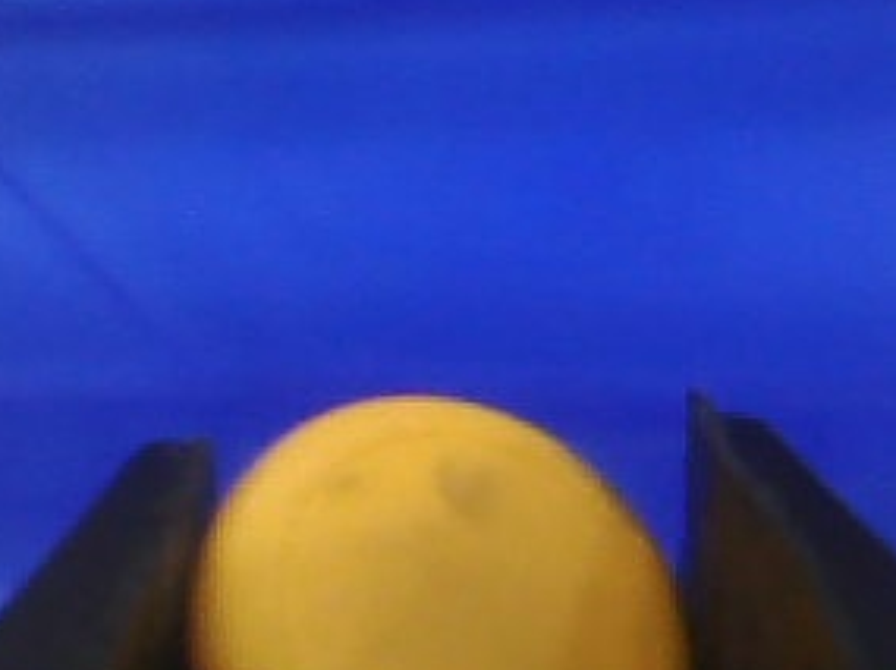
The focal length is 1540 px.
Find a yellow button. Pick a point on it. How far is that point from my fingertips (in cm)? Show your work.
Where the fingertips would meet: pixel (453, 546), depth ≈ 11.7 cm
Yellow button: pixel (441, 646), depth ≈ 9.5 cm
Forward = object depth - fingertip depth = 9.5 - 11.7 = -2.2 cm
Right of the fingertips ≈ -0.1 cm
Down from the fingertips ≈ 0.0 cm
Distance = sqrt(forward^2 + right^2 + down^2) = sqrt((-2.2)^2 + (-0.1)^2 + 0.0^2) = 2.2 cm
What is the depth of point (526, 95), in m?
0.173
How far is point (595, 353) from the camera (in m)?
0.232
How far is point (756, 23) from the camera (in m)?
0.157
